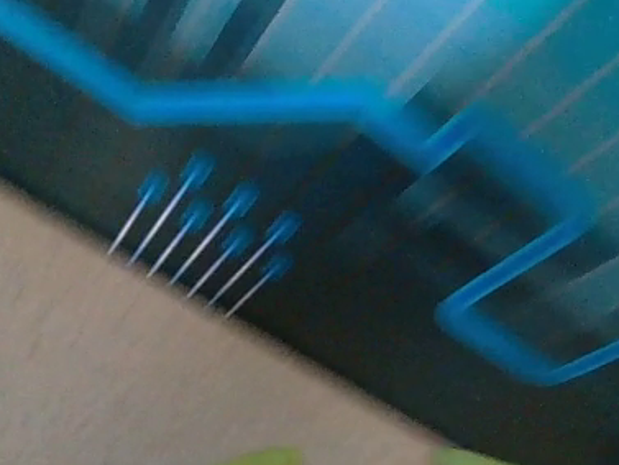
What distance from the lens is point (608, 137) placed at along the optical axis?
1.147 ft

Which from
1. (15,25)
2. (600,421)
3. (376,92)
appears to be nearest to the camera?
(376,92)

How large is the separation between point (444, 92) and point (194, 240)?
0.236 metres

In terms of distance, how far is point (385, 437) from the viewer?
0.581 meters

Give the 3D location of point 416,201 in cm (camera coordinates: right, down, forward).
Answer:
(7.1, -2.0, 42.0)

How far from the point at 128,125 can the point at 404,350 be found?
0.917 ft

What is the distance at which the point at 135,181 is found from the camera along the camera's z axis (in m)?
0.477

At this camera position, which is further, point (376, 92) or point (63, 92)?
point (63, 92)

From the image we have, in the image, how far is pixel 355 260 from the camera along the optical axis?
1.552 feet

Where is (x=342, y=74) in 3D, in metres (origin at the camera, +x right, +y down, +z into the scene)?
(0.019, -0.091, 0.370)

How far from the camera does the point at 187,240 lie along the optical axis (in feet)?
1.663

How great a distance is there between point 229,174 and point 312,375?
21.7 centimetres

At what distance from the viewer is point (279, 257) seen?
49.3 cm

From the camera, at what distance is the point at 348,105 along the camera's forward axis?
0.384 m

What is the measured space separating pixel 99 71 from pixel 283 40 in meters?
0.129

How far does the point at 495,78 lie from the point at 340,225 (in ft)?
0.512

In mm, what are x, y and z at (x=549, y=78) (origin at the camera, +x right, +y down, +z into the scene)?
(129, -83, 337)

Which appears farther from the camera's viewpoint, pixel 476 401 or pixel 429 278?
pixel 476 401

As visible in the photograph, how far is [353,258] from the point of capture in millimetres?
472

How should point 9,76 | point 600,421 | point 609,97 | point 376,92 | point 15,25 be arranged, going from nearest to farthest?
point 609,97
point 376,92
point 15,25
point 9,76
point 600,421

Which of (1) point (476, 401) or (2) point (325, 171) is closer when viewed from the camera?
(2) point (325, 171)

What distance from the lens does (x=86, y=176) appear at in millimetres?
487

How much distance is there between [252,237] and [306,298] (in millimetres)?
72
